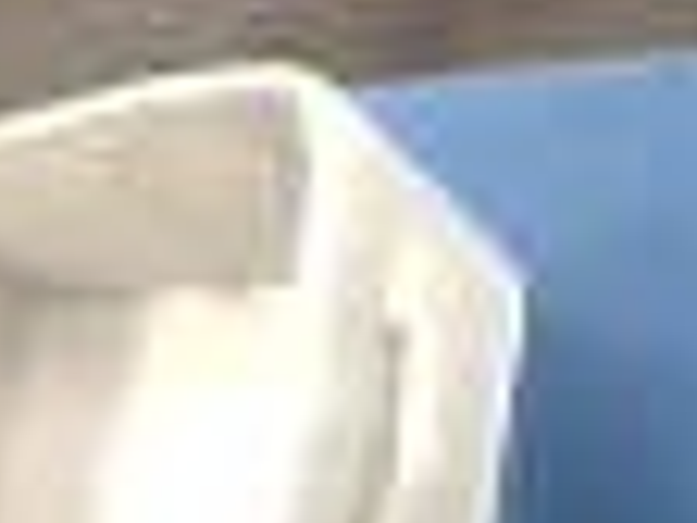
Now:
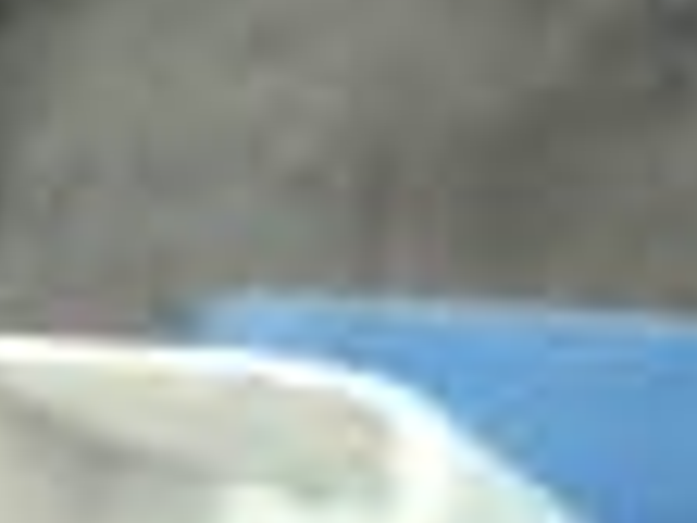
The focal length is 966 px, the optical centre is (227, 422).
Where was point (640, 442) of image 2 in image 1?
[562, 175]
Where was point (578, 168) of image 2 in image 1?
[486, 45]
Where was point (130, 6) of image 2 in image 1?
out of view
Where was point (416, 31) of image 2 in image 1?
out of view
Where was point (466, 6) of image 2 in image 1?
out of view
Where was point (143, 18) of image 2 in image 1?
out of view
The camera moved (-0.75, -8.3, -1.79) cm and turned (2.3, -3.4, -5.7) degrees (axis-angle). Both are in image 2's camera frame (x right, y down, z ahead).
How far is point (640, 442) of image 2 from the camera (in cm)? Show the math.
Match in image 1: (562, 175)
Lens distortion: too large to triangulate
Estimated depth ~ 40.7 cm
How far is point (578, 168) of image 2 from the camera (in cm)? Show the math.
Match in image 1: (486, 45)
Lens distortion: too large to triangulate
Estimated depth ~ 136.8 cm
